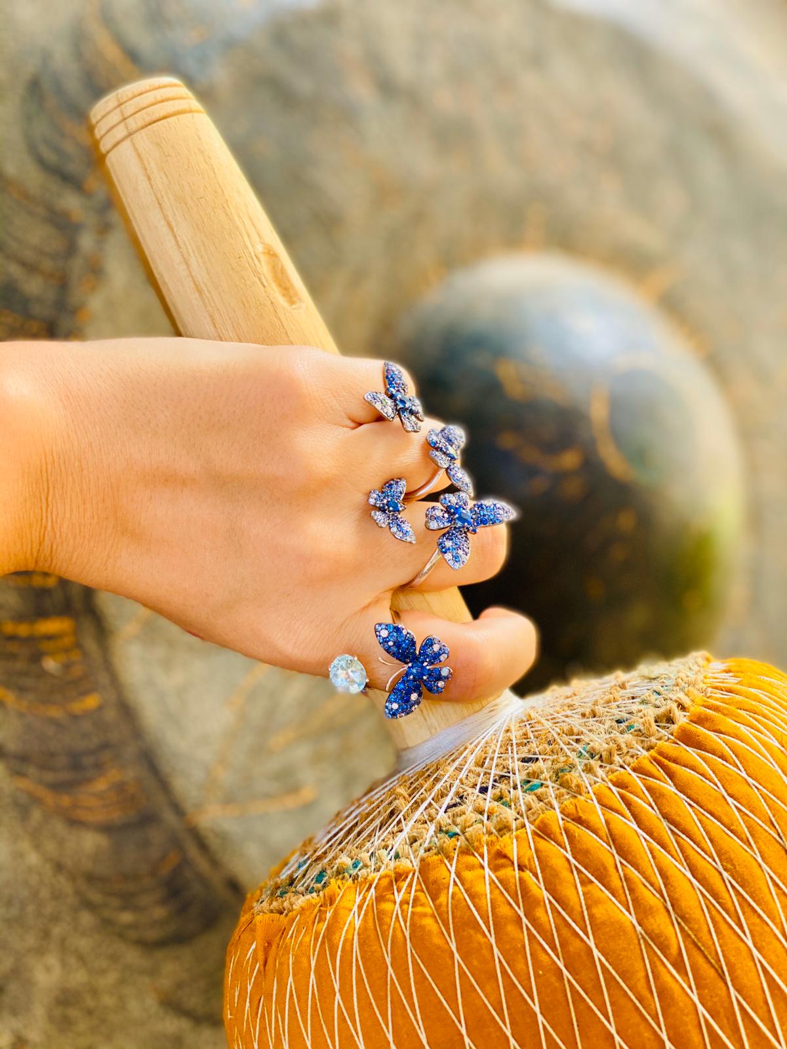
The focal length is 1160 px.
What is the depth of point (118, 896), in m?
0.36
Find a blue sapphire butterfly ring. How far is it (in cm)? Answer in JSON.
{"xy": [460, 528], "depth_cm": 28.2}
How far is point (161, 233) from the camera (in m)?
0.29
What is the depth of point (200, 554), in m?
0.28
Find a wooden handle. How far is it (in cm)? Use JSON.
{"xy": [221, 265], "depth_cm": 28.6}
